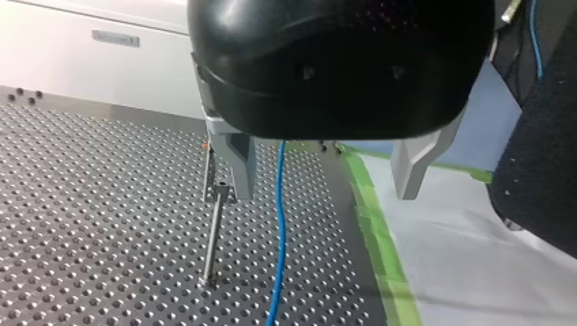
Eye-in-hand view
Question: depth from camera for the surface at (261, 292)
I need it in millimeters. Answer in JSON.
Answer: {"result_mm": 440}

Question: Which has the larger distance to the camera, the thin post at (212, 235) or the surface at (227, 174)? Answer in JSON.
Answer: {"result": "surface at (227, 174)"}

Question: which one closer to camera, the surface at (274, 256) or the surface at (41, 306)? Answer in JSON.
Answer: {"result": "surface at (41, 306)"}

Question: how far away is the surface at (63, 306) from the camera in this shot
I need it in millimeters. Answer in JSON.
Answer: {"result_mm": 375}

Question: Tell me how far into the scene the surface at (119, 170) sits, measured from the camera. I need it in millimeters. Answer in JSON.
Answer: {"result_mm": 572}

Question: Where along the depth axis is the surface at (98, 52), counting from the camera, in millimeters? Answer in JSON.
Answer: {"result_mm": 1119}

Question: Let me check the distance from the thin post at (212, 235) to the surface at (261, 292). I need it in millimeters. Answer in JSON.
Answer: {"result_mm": 88}

